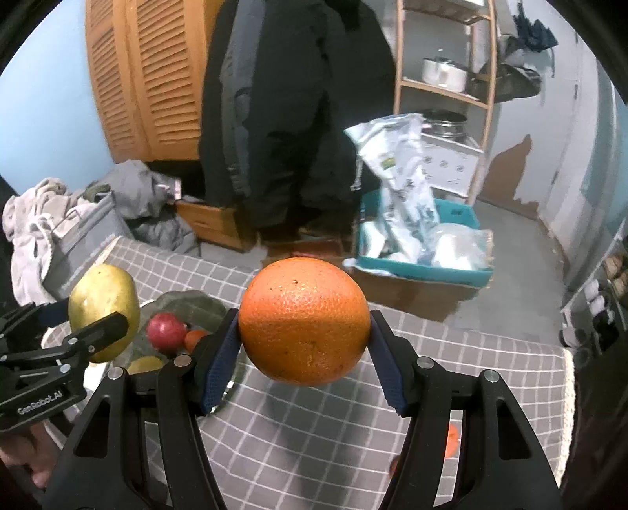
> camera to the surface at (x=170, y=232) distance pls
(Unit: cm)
89.6 centimetres
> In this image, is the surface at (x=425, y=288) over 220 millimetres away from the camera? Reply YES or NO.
YES
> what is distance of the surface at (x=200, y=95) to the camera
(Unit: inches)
21.9 inches
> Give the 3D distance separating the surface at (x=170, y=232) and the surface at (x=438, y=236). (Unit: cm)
95.6 centimetres
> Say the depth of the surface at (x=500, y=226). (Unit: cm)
112.9 centimetres
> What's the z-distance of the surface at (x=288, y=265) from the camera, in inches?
4.3 inches
